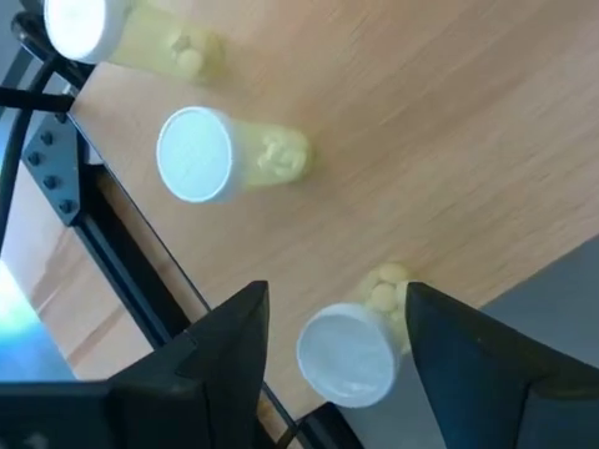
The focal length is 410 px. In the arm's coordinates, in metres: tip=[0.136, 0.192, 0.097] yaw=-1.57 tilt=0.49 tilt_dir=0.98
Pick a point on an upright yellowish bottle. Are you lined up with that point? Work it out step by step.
Upright yellowish bottle: at (350, 356)
Going straight down, the gripper lands at: (339, 298)
Offset right in the picture ≈ 0.005 m
Offset up in the picture ≈ -0.012 m
Picture right, in the arm's axes = (cos(yaw), sin(yaw)) = (cos(-1.57), sin(-1.57)) = (0.001, -1.000)
Picture up, in the arm's axes = (-sin(yaw), cos(yaw)) = (1.000, 0.001)
Move = offset right × picture right + offset up × picture up = 0.005 × (0.001, -1.000) + (-0.012) × (1.000, 0.001) = (-0.012, -0.005) m
Target = tip + move = (0.136, 0.192) + (-0.012, -0.005) = (0.124, 0.187) m
Length of the move = √((-0.012)² + (-0.005)²) = 0.013 m
Lined up (within 0.02 m)? 0.013 < 0.02, so yes
